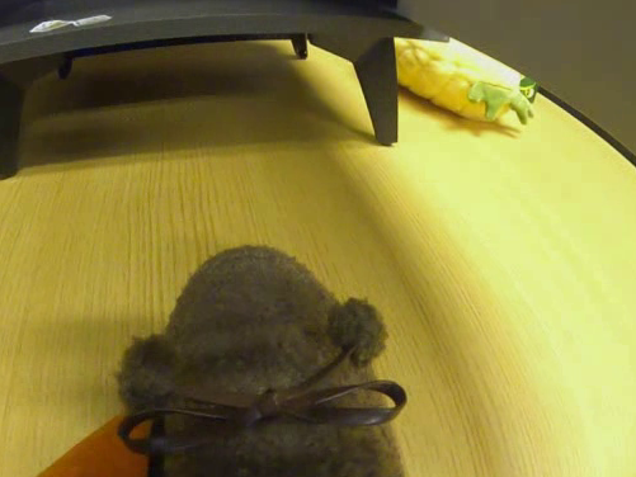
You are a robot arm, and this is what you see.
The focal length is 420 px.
The brown fuzzy shoe located at [258, 364] lies at roughly 118 millimetres from the camera.
From where the picture was taken, the spot at pixel [253, 206] is about 262 millimetres away.
The yellow pineapple plush located at [461, 79] sits 373 millimetres from the camera.
The Euclidean distance from the yellow pineapple plush located at [461, 79] to the brown fuzzy shoe located at [258, 364] measures 376 millimetres.
For the spot at pixel [490, 103] versus the spot at pixel [325, 185], the deeper object is the spot at pixel [490, 103].
